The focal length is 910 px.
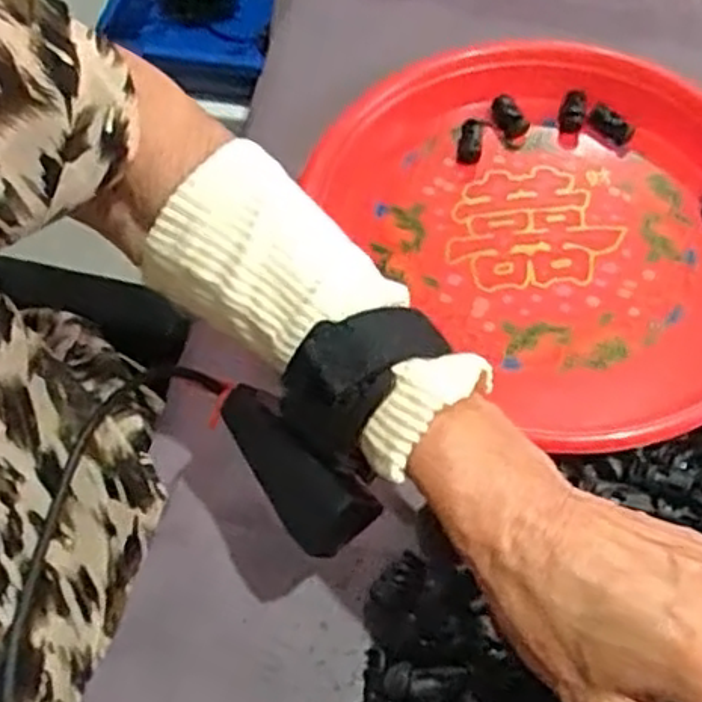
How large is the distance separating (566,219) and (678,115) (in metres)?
0.09

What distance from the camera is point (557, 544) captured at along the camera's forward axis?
28.9cm

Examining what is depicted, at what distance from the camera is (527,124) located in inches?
20.84

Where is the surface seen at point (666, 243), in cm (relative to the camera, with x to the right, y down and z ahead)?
(17.1, -5.8, 48.7)

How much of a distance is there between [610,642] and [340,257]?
0.532 ft

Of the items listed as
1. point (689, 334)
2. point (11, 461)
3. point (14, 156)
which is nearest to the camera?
point (14, 156)

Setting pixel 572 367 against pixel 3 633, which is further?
pixel 572 367

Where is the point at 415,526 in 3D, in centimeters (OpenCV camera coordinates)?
(3.0, 8.1, 41.7)

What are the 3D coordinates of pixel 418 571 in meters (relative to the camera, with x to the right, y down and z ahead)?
(0.030, 0.097, 0.398)

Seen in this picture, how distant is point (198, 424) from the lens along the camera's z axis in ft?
1.45

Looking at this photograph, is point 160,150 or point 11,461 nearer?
point 160,150

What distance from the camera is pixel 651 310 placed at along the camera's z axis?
0.47 m

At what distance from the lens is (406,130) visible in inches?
20.46

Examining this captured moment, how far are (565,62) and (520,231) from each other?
115 millimetres

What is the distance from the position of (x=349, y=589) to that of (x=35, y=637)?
0.13 m

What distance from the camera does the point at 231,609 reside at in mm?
398

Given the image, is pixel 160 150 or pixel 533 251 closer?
pixel 160 150

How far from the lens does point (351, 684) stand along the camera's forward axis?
1.251ft

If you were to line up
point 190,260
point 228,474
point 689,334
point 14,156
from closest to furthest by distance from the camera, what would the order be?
point 14,156 < point 190,260 < point 228,474 < point 689,334

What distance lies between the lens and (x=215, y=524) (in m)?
0.41

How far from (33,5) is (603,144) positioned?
341mm

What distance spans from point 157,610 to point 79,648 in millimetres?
35

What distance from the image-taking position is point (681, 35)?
578 mm
